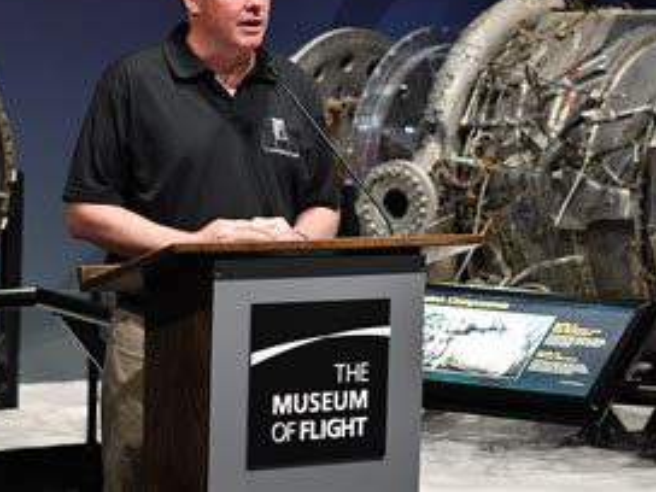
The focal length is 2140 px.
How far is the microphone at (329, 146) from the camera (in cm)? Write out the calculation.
Edges: (269, 63), (395, 233)
True size across the line of sight ≈ 44.0 cm
Size in the image = √((395 − 269)² + (233 − 63)²) = 212 px
Distance = focal length × true size / size in the image = 2140 × 44.0 / 212 = 444.2 cm
